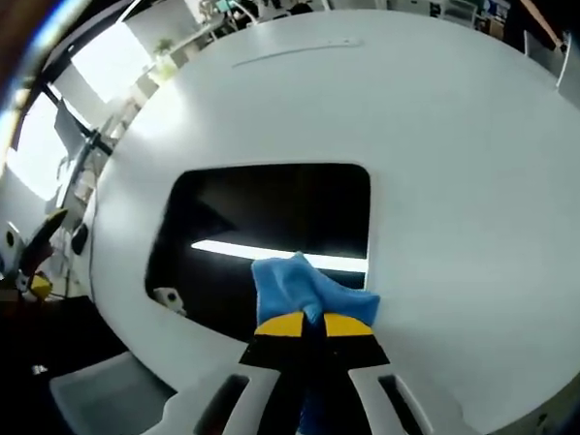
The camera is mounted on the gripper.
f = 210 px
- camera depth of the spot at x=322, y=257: 14 centimeters
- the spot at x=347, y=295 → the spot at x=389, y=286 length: 4 centimeters
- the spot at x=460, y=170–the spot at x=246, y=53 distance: 54 centimeters
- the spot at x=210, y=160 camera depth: 23 centimeters
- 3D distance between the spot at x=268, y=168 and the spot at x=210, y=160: 9 centimeters
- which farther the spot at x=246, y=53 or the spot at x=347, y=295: the spot at x=246, y=53
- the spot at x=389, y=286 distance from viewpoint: 12 centimeters
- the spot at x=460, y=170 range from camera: 14 centimeters
